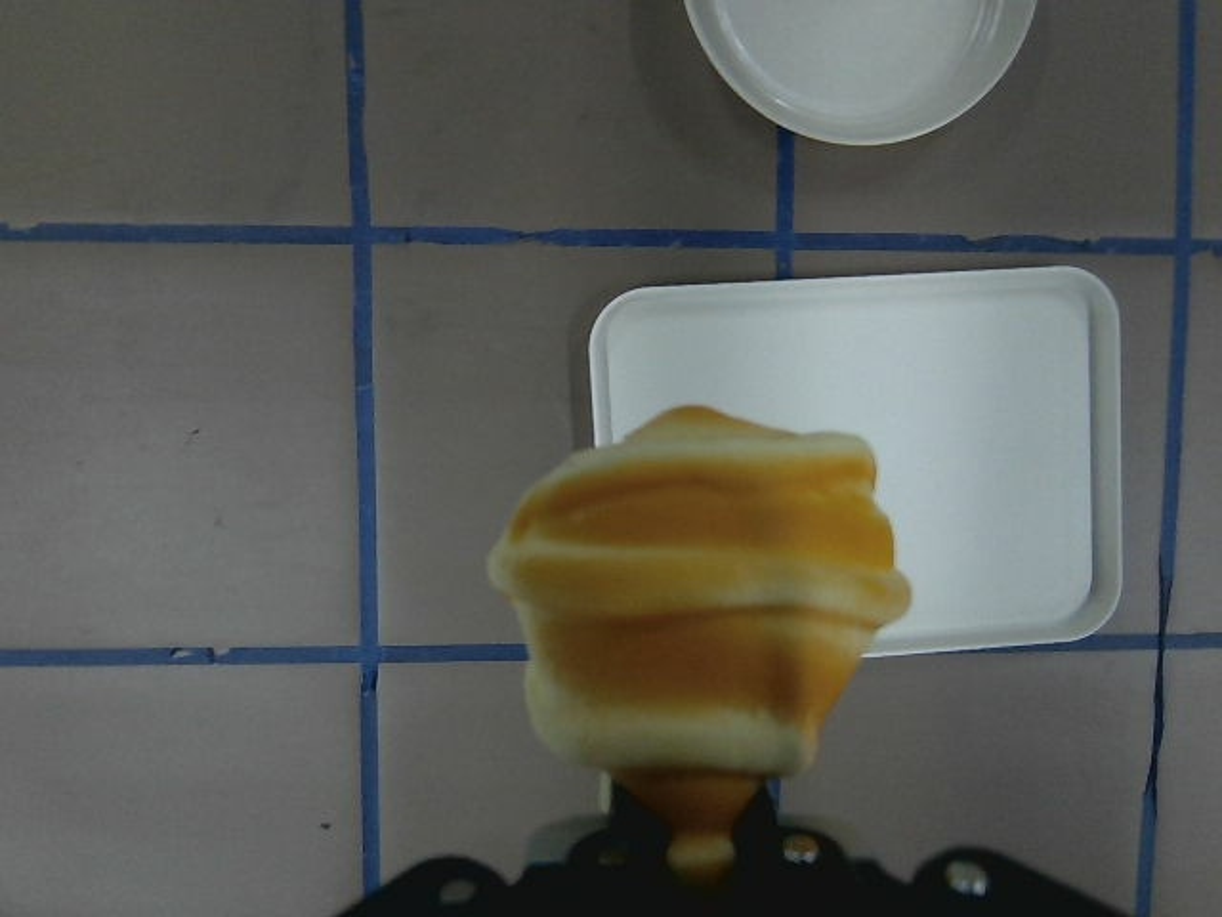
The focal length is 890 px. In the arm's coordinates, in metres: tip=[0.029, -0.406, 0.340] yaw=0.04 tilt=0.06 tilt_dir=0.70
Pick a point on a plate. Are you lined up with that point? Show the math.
Plate: at (846, 71)
Spot straight below the gripper: (680, 781)
Gap right in the picture ≈ 0.133 m
Gap up in the picture ≈ 0.245 m
Picture right, in the arm's axes = (cos(yaw), sin(yaw)) = (cos(0.04), sin(0.04)) = (0.999, 0.040)
Picture up, in the arm's axes = (-sin(yaw), cos(yaw)) = (-0.040, 0.999)
Move = gap right · picture right + gap up · picture up = 0.133 · (0.999, 0.040) + 0.245 · (-0.040, 0.999) = (0.123, 0.250) m
Goal = tip + move = (0.029, -0.406) + (0.123, 0.250) = (0.152, -0.156) m
Distance to move = √(0.123² + 0.250²) = 0.279 m
Lined up (within 0.02 m)? 0.279 ≥ 0.02, so no
